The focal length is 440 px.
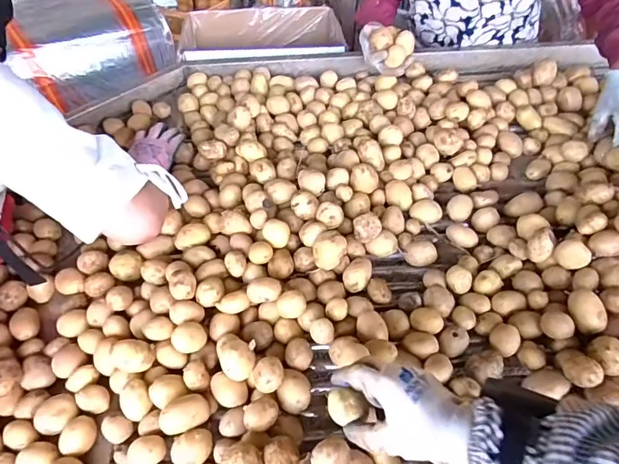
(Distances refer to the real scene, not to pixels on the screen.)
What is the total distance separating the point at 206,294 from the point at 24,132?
0.301m

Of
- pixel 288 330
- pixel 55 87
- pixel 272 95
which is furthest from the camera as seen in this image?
pixel 55 87

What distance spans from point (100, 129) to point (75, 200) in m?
0.393

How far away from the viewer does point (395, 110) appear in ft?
2.795

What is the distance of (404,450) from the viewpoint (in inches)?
15.91

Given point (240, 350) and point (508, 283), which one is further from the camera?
point (508, 283)

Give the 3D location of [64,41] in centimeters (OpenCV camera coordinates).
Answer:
(-66.4, -51.6, 118.8)

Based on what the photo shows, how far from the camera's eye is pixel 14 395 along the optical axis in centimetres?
57.0

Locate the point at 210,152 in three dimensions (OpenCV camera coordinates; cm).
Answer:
(-17.8, -14.4, 78.6)

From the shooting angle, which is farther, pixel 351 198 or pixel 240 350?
pixel 351 198

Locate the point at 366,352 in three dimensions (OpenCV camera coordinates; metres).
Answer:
(0.070, 0.147, 0.534)

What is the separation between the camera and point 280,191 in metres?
0.723

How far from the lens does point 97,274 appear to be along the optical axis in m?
0.669

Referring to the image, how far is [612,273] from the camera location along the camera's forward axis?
58.0 centimetres

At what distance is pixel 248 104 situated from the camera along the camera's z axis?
34.57 inches

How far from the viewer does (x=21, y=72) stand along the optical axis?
113.9 centimetres

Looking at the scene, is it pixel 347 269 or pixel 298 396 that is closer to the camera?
pixel 298 396

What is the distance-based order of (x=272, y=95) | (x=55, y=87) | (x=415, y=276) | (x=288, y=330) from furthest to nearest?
1. (x=55, y=87)
2. (x=272, y=95)
3. (x=415, y=276)
4. (x=288, y=330)

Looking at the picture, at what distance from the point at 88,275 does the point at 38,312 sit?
9.4 cm

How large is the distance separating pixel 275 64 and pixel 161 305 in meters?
0.627

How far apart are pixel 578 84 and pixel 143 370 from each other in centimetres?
92.0

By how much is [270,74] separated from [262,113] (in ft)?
0.453

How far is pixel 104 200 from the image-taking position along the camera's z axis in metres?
0.576
